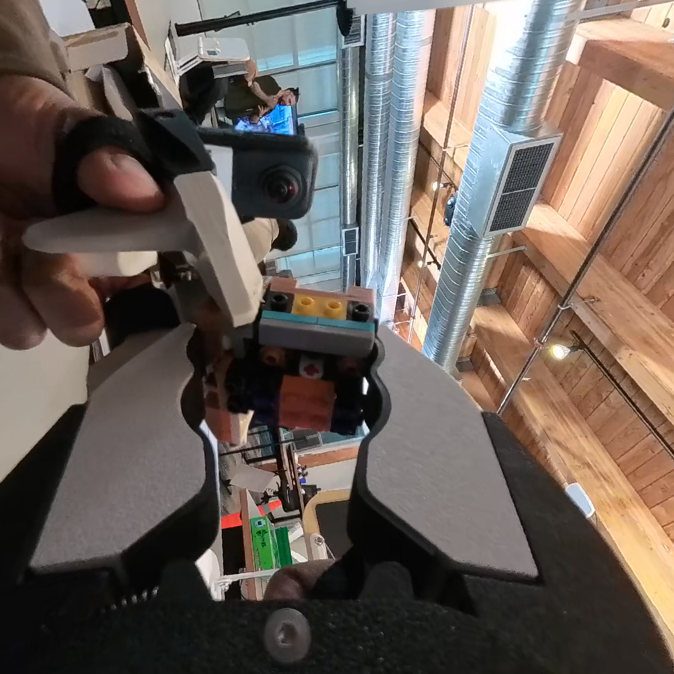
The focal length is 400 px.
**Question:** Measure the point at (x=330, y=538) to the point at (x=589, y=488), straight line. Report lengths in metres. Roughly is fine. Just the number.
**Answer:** 3.5

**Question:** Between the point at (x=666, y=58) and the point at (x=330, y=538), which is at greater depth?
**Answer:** point at (x=666, y=58)

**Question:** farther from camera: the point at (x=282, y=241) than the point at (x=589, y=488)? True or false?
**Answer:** False

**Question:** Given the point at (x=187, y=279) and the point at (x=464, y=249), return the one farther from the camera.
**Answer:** point at (x=464, y=249)

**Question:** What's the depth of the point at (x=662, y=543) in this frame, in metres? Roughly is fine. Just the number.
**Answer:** 3.2

